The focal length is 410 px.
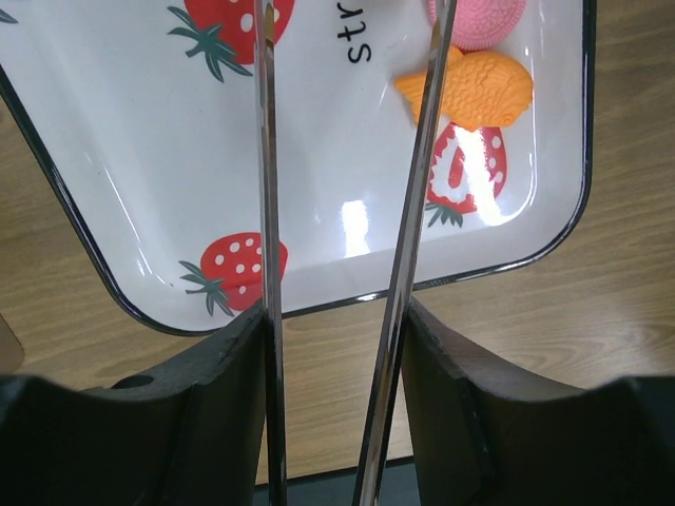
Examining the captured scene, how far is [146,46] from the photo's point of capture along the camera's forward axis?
19.0 cm

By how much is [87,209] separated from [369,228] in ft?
0.490

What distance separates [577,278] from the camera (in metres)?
0.256

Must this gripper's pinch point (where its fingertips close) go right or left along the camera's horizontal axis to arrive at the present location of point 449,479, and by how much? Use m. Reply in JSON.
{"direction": "right", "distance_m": 0.023}

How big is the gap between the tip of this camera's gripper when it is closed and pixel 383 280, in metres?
0.090

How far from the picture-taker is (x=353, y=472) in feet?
1.063

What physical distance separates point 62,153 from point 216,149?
7.4cm

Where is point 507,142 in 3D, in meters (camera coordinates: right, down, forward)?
(0.087, -0.059, 0.214)

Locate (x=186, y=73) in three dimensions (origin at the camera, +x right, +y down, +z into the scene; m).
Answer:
(-0.074, -0.088, 0.196)

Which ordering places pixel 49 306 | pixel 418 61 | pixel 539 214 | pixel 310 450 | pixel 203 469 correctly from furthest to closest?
pixel 310 450 > pixel 49 306 > pixel 539 214 > pixel 418 61 > pixel 203 469

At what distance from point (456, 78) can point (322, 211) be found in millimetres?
94

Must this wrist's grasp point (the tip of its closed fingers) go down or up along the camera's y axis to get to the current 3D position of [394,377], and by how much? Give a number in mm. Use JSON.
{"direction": "down", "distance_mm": 20}

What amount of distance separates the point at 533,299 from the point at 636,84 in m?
0.130

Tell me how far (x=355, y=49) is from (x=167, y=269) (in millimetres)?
157

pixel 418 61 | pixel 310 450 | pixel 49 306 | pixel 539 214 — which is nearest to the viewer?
pixel 418 61

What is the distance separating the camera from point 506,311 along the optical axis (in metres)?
0.265

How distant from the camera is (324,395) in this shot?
0.289 m

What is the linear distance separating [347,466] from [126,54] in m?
0.310

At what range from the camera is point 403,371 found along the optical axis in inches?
5.39

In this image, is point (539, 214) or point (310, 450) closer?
point (539, 214)

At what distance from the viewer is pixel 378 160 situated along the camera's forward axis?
0.217 metres

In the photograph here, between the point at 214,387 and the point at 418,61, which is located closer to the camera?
the point at 214,387

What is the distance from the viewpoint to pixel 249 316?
0.121 metres

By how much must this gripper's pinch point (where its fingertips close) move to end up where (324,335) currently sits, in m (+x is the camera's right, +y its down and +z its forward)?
(-0.009, 0.034, 0.118)

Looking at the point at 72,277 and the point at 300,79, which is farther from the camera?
the point at 72,277

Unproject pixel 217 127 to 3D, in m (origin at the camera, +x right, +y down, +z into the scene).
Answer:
(-0.062, -0.065, 0.207)

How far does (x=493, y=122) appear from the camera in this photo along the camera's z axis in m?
0.195
